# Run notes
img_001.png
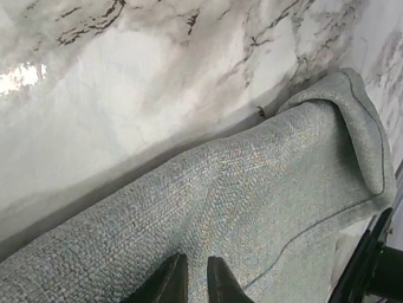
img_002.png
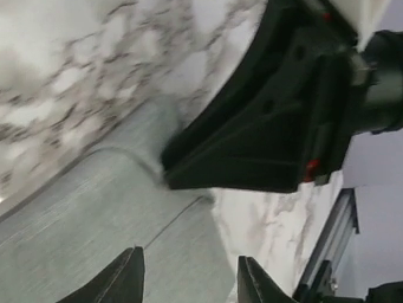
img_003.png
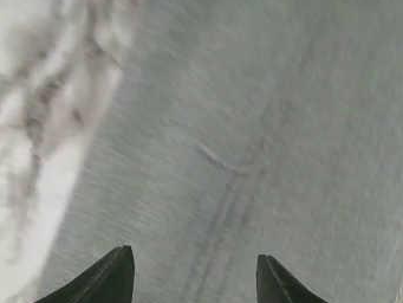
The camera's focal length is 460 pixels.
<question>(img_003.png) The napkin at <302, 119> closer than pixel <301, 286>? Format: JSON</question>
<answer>{"result": false}</answer>
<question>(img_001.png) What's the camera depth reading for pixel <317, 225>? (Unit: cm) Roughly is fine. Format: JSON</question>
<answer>{"result_cm": 24}</answer>
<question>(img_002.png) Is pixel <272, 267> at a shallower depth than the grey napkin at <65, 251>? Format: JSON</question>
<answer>{"result": false}</answer>
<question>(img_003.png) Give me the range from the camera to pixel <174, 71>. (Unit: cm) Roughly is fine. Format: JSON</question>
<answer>{"result_cm": 25}</answer>
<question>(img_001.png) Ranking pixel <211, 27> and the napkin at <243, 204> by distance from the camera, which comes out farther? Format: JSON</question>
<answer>{"result": "napkin at <243, 204>"}</answer>
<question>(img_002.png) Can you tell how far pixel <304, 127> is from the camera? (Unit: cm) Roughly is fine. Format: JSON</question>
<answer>{"result_cm": 25}</answer>
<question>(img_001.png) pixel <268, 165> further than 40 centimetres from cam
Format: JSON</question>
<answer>{"result": false}</answer>
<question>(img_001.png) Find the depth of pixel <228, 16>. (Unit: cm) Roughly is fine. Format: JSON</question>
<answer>{"result_cm": 15}</answer>
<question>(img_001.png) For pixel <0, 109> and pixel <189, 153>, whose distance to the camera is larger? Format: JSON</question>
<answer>{"result": "pixel <189, 153>"}</answer>
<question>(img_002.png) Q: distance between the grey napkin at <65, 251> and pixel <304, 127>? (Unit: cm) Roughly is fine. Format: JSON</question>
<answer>{"result_cm": 14}</answer>
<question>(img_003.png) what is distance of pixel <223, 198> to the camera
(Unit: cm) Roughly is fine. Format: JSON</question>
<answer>{"result_cm": 24}</answer>
